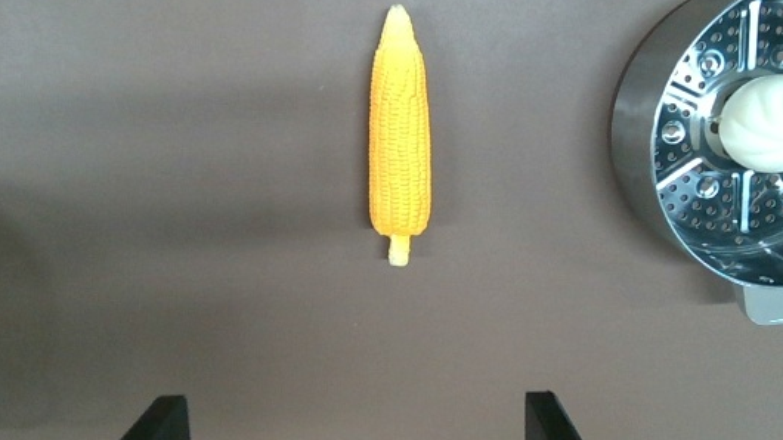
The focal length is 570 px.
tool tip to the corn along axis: 27.9 centimeters.
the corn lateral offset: Right 1.7 centimeters.
